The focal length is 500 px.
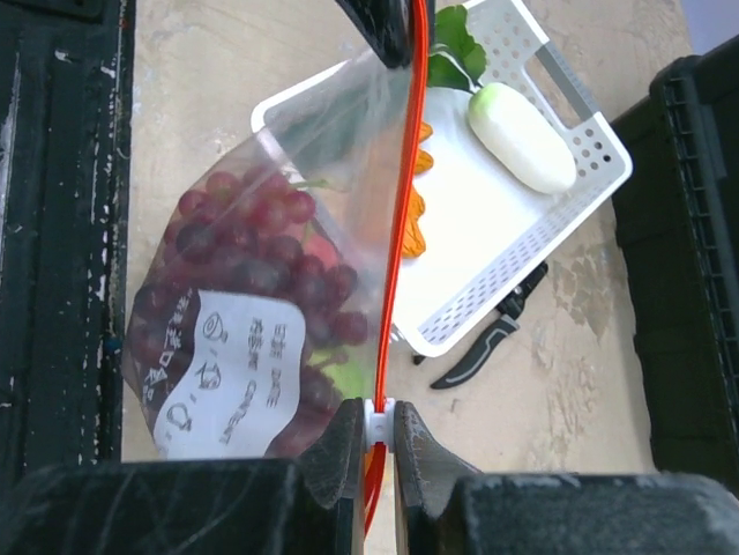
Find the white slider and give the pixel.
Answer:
(378, 419)

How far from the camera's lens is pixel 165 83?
407 mm

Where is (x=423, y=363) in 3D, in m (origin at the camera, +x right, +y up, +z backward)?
(0.046, -0.073, -0.426)

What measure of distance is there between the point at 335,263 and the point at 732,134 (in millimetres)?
426

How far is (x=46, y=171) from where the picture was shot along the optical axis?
0.356 metres

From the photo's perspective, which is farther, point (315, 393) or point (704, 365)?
point (704, 365)

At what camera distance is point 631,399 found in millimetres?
499

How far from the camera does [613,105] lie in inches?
23.44

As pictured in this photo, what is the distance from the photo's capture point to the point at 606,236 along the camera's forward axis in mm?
540

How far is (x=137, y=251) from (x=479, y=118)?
30.7cm

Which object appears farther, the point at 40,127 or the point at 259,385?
the point at 40,127

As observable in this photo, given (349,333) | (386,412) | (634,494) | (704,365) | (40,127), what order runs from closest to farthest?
(634,494)
(386,412)
(349,333)
(40,127)
(704,365)

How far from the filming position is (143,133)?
39.1cm

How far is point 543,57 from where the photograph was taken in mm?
444

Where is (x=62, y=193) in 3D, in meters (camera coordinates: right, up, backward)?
(-0.214, 0.059, -0.357)

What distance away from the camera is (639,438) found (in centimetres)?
49.1

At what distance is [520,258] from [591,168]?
12.6 cm

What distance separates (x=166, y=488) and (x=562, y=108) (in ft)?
1.801
